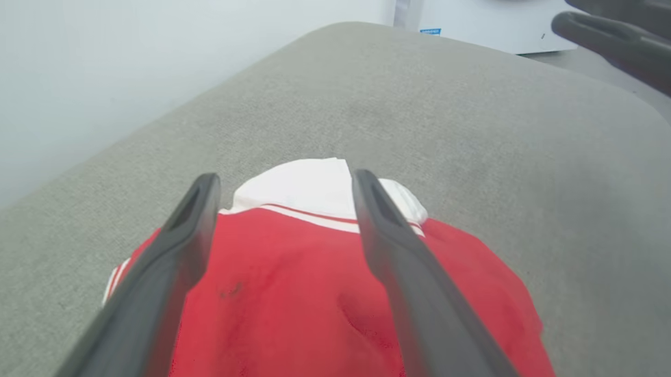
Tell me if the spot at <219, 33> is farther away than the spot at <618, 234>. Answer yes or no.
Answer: yes
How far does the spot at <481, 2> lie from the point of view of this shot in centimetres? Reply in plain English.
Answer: The camera sees the spot at <481, 2> at a depth of 118.1 cm.
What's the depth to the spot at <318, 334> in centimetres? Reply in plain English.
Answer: From the lens, the spot at <318, 334> is about 15.5 cm away.
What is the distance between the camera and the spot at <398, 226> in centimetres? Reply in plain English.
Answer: Looking through the camera, the spot at <398, 226> is about 8.5 cm away.
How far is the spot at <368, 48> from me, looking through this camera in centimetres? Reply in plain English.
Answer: The distance from the camera to the spot at <368, 48> comes out to 52.8 cm.
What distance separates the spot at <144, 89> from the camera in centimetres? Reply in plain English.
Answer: The camera is separated from the spot at <144, 89> by 51.1 cm.
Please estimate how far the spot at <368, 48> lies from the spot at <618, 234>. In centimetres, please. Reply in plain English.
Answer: The straight-line distance between the spot at <368, 48> and the spot at <618, 234> is 39.4 cm.
